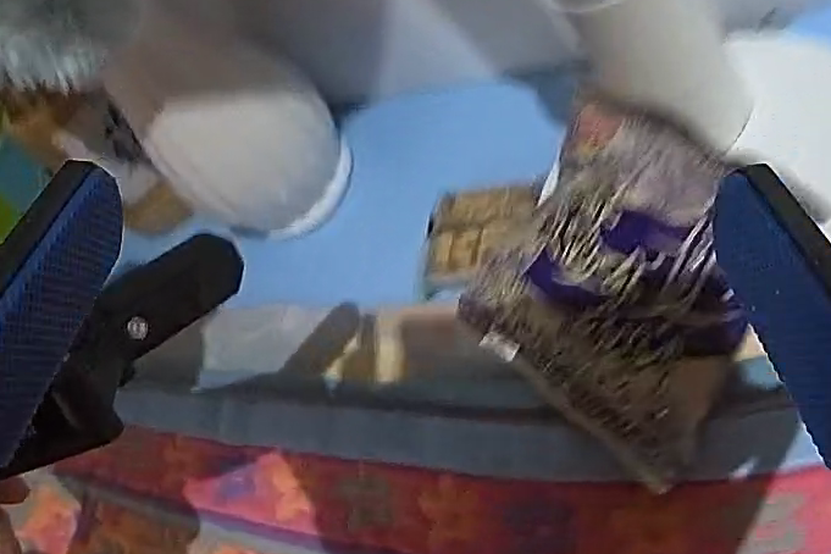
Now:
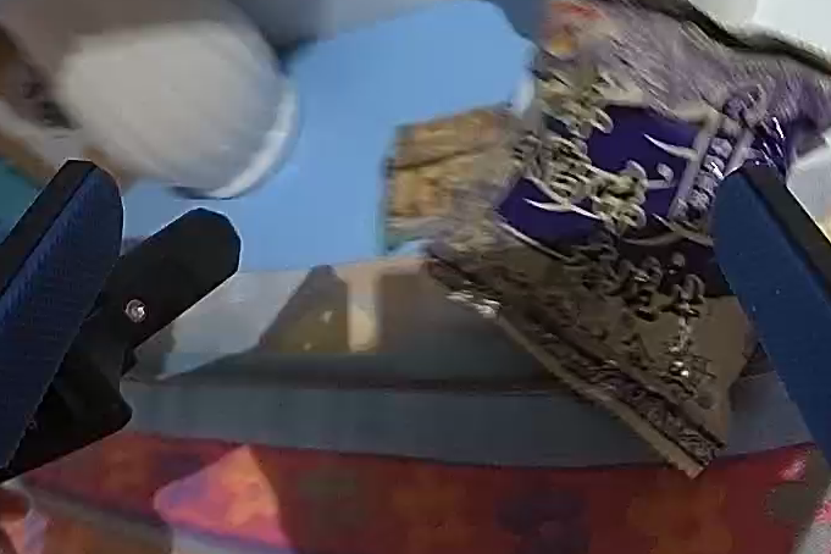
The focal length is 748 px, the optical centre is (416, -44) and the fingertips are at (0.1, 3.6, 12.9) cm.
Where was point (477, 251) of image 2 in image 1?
[505, 307]
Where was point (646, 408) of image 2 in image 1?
[629, 439]
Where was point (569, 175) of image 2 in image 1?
[583, 255]
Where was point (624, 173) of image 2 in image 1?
[628, 256]
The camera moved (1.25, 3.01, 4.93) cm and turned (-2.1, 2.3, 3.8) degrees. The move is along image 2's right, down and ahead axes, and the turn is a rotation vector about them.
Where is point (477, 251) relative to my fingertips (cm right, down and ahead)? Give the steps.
Same point in image 1: (505, 307)
Lens distortion: too large to triangulate
Estimated depth ≈ 20.8 cm
Right of the camera ≈ 1.8 cm
Down from the camera ≈ 8.7 cm
Offset = (right, down, depth) − fingertips = (1.8, 8.7, 20.8) − (0.1, 3.6, 12.9) = (1.7, 5.1, 7.9) cm
Would the fingertips close on that exact spot? no
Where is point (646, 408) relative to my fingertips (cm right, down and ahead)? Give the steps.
Same point in image 1: (629, 439)
Lens distortion: too large to triangulate
Estimated depth ≈ 15.8 cm
Right of the camera ≈ 5.8 cm
Down from the camera ≈ 11.4 cm
Offset = (right, down, depth) − fingertips = (5.8, 11.4, 15.8) − (0.1, 3.6, 12.9) = (5.7, 7.8, 2.9) cm
Would the fingertips close on that exact spot? no
